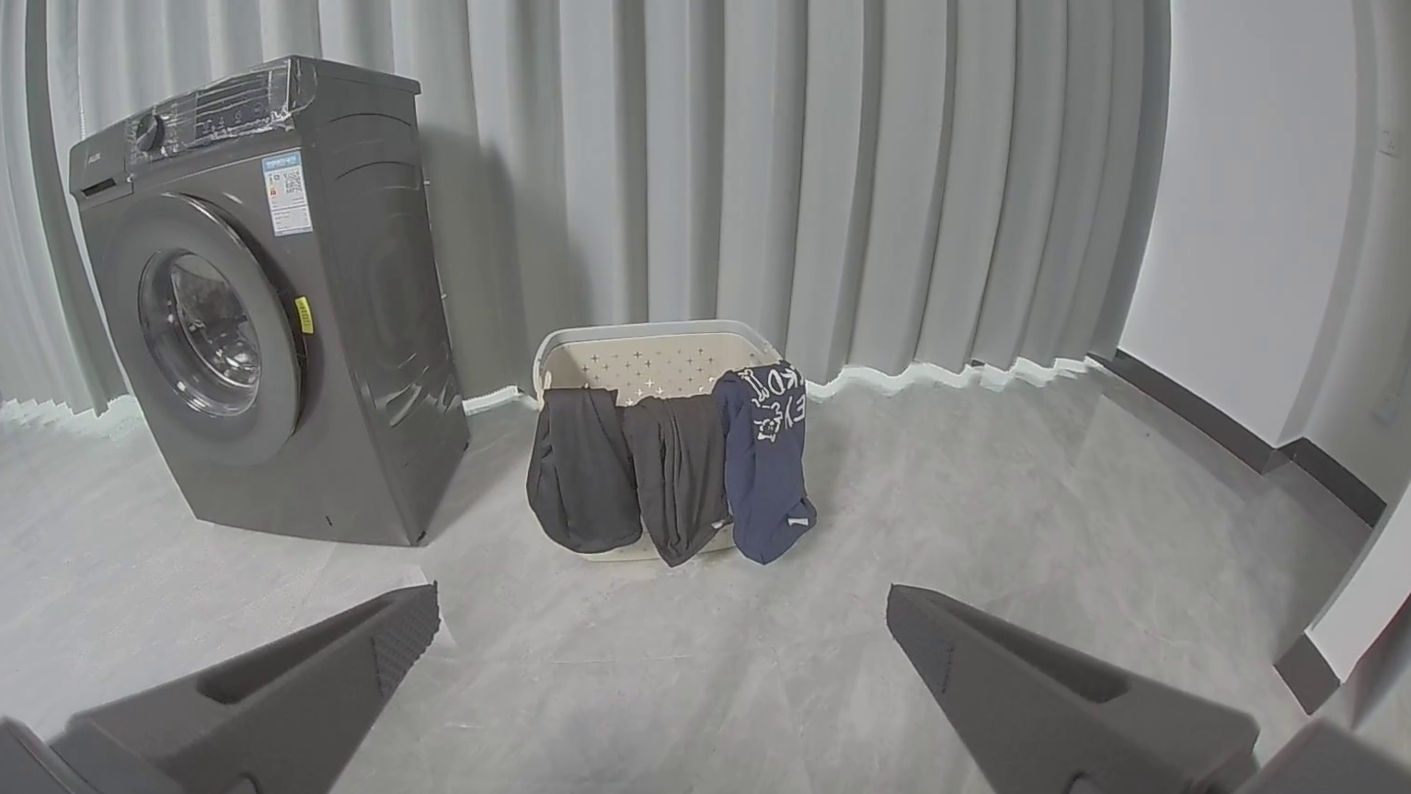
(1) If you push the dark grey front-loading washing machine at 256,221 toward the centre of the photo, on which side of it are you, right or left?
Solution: Left
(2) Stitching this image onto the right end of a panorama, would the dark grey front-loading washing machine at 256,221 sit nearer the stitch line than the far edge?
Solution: Yes
